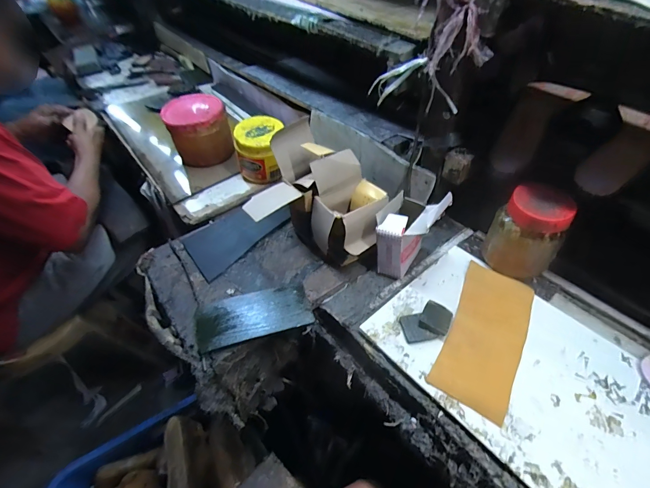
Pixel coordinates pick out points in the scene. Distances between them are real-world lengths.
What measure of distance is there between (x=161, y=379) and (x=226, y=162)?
0.772 m

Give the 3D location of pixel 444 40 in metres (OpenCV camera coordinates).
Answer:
(0.123, -0.209, 0.354)

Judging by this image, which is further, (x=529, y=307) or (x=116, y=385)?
(x=116, y=385)

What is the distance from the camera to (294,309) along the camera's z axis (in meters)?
0.454

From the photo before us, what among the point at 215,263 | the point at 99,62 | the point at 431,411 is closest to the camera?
the point at 431,411

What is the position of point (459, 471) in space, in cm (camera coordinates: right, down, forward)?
(13.7, 23.2, 35.1)

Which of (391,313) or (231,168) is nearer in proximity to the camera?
(391,313)

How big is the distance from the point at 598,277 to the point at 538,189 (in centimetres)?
15.5

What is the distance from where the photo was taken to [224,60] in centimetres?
87.6

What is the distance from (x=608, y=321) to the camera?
1.409 ft

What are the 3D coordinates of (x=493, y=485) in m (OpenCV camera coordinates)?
(0.160, 0.229, 0.328)

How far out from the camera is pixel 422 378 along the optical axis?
38.3 cm

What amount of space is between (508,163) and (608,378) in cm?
26.8

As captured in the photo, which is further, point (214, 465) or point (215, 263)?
point (214, 465)

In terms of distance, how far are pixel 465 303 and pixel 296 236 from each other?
10.61 inches

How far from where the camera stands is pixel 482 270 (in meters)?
0.475

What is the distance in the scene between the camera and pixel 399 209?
18.73 inches

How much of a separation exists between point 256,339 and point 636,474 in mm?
399

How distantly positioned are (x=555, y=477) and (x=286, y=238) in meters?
0.427

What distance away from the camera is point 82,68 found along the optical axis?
100.0cm

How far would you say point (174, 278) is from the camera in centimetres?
51.1

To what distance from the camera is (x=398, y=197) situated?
0.465m

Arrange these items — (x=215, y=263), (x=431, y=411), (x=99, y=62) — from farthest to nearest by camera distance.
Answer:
(x=99, y=62), (x=215, y=263), (x=431, y=411)
